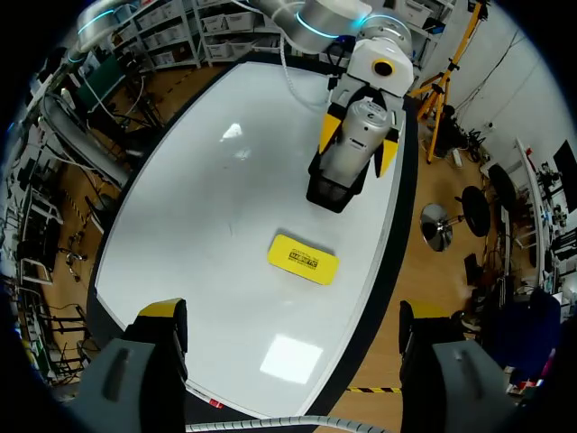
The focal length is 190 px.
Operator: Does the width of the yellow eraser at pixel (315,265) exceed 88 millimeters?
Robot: No
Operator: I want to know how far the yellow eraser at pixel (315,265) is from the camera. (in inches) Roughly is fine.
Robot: 11 inches
